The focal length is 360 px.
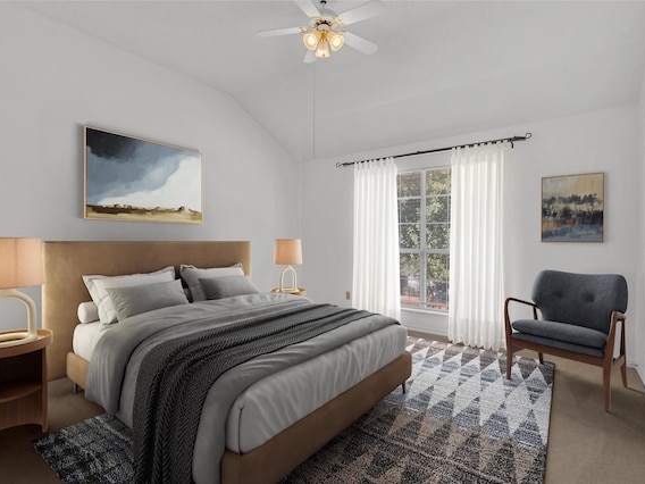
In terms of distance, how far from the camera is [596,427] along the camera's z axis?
238 centimetres

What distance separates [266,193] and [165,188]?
1606mm

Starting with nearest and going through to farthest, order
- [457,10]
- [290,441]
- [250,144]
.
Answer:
[290,441] → [457,10] → [250,144]

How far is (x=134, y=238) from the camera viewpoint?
374 cm

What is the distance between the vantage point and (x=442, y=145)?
4518 mm

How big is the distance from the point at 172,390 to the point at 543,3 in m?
3.76

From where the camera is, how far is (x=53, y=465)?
197 cm

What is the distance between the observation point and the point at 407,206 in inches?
196

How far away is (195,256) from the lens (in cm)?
407

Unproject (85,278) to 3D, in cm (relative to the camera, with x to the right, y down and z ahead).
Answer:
(-206, 32, 312)

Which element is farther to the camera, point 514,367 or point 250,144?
point 250,144

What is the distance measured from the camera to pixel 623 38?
294cm

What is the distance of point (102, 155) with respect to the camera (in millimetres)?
3420

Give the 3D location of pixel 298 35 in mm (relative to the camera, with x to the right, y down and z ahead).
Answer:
(-234, -1976, 3425)

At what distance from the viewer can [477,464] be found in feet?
6.58

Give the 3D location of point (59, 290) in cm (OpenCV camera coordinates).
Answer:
(-221, 41, 302)

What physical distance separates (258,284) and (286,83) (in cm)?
268

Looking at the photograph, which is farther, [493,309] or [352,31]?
[493,309]

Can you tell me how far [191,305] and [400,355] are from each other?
5.86 feet

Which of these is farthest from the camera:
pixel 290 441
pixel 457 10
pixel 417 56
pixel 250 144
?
pixel 250 144

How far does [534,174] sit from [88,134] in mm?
4532

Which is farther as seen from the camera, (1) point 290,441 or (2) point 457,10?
(2) point 457,10

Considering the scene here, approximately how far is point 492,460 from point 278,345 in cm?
138
